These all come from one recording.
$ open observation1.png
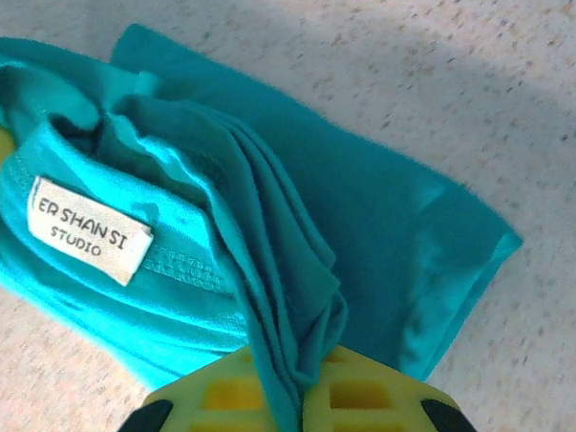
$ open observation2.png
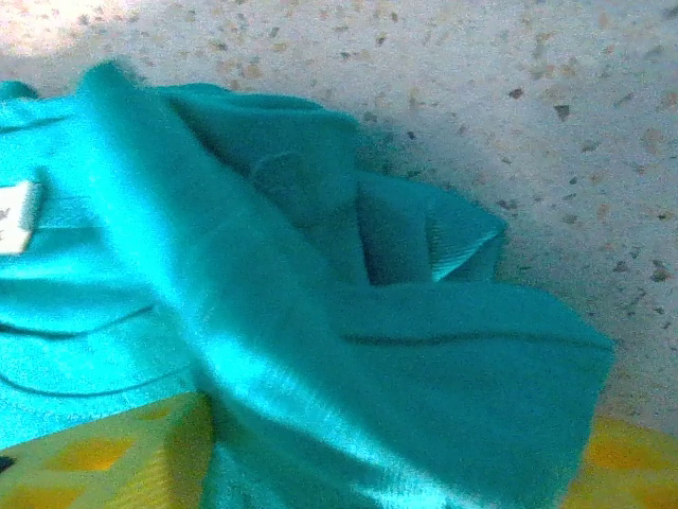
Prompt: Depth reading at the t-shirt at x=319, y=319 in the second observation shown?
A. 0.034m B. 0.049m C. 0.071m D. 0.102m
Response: C. 0.071m

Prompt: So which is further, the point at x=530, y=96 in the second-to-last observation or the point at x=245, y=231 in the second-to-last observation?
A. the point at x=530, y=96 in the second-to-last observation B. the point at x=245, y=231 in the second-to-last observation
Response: A. the point at x=530, y=96 in the second-to-last observation

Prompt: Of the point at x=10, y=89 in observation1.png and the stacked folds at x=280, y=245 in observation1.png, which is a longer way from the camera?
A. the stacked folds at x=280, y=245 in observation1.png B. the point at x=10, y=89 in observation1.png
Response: B. the point at x=10, y=89 in observation1.png

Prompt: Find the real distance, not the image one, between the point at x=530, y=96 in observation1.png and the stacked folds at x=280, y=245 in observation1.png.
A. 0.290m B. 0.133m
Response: B. 0.133m

